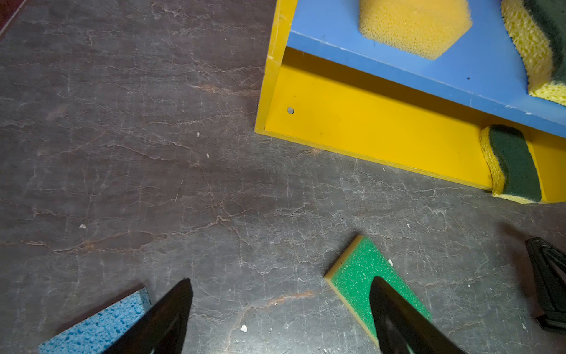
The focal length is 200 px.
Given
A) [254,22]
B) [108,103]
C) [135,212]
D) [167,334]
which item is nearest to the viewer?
[167,334]

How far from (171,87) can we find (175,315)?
25.8 centimetres

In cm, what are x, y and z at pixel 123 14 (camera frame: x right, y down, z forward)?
(-21.4, -20.4, 27.0)

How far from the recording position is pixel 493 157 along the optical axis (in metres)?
0.32

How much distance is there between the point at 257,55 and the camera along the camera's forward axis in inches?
11.78

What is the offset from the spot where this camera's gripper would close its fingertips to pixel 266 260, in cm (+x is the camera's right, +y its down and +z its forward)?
(-1.6, 4.1, 13.2)

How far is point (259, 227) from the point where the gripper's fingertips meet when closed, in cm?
14.3

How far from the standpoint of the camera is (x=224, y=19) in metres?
0.30

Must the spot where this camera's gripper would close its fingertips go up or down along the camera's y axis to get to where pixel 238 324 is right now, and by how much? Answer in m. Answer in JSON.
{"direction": "down", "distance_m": 0.093}

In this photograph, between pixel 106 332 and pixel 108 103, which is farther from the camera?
pixel 108 103

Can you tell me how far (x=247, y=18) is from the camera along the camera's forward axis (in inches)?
12.36

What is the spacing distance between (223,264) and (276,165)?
0.13 metres

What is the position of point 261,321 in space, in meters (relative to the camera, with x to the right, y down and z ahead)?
(-0.021, 0.144, 0.211)

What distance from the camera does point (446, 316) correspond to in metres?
0.26

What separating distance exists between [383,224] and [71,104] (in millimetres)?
405

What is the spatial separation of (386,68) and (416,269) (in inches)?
9.72

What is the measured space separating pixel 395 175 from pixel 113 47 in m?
0.42

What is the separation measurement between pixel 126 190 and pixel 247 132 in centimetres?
14.8

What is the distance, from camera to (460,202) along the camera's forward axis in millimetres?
310

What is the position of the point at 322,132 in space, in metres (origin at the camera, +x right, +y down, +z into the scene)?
(0.058, -0.055, 0.275)

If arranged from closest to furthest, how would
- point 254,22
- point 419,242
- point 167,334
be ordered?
1. point 167,334
2. point 419,242
3. point 254,22

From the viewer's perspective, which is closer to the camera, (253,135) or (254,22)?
(253,135)

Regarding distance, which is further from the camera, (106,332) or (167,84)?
(167,84)

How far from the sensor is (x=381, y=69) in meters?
0.15

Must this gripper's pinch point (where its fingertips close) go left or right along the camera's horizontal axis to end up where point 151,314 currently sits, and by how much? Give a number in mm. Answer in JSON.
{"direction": "left", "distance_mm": 47}

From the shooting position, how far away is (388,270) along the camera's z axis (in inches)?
9.22

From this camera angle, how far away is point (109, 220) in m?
0.20
